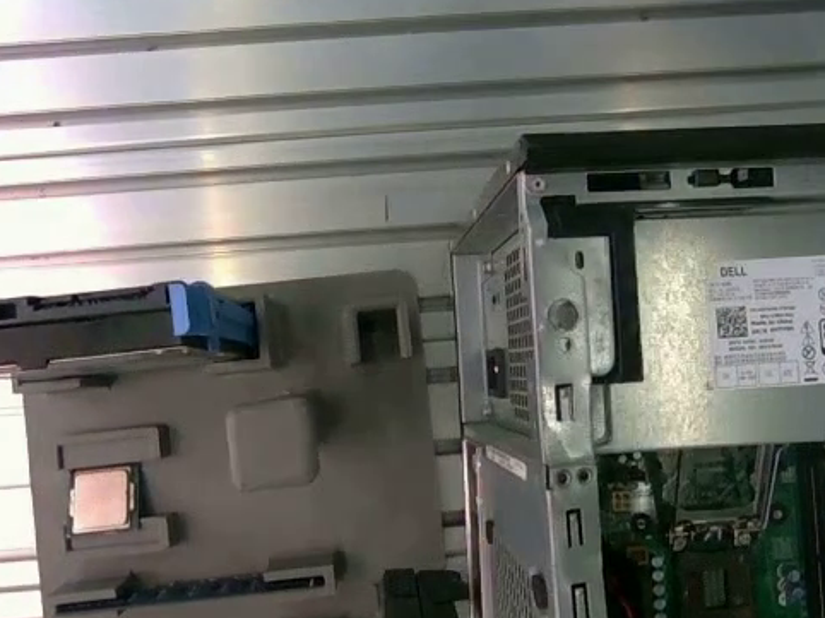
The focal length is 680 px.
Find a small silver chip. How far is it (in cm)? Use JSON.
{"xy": [101, 493], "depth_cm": 35.5}
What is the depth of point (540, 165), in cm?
21.1
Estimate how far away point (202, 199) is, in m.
0.380
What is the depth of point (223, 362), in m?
0.343
